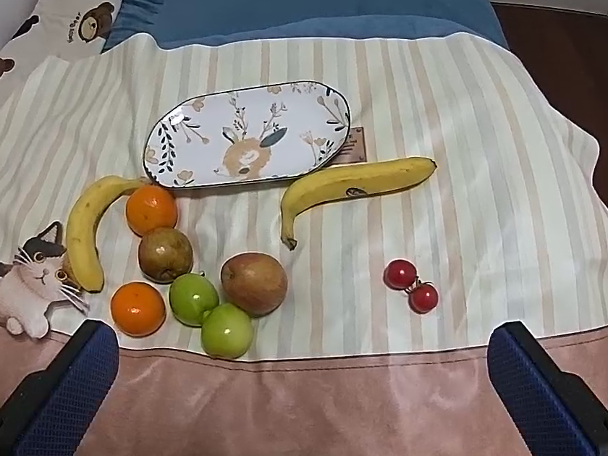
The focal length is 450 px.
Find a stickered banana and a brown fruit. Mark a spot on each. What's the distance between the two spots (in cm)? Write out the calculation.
Stickered banana: at (359, 179), depth ≈ 49.6 cm
Brown fruit: at (254, 281), depth ≈ 45.7 cm
Offset in the image plane ≈ 15.5 cm
Depth offset = 49.6 - 45.7 = 3.9 cm
Total distance = √(offset in the image plane² + depth offset²) = √(15.5² + 3.9²) = 16.0 cm
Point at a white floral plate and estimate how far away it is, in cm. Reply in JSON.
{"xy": [278, 131], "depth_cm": 58.6}
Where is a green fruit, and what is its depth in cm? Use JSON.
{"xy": [194, 297], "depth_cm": 48.3}
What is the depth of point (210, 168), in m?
0.579
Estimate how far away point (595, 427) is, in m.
0.063
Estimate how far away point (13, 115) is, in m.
0.649
